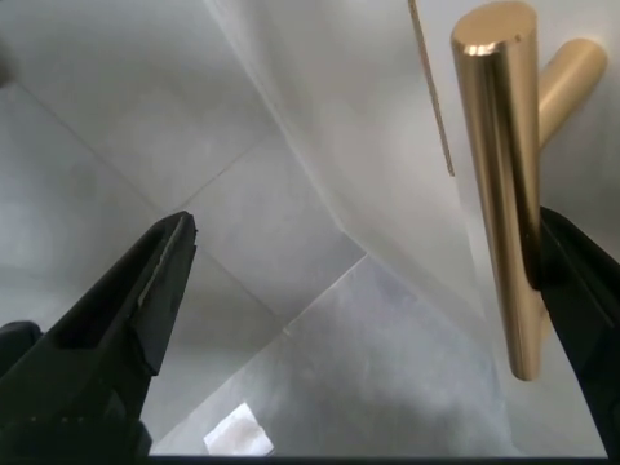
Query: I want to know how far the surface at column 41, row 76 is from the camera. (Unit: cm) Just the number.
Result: 54.3
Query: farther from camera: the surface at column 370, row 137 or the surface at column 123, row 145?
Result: surface at column 123, row 145
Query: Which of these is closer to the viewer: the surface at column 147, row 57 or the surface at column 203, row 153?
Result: surface at column 147, row 57
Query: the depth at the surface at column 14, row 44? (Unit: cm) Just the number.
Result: 51.6
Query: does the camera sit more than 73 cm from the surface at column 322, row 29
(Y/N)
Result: N
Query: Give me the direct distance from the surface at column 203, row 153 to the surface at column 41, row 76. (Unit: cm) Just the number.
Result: 23.2
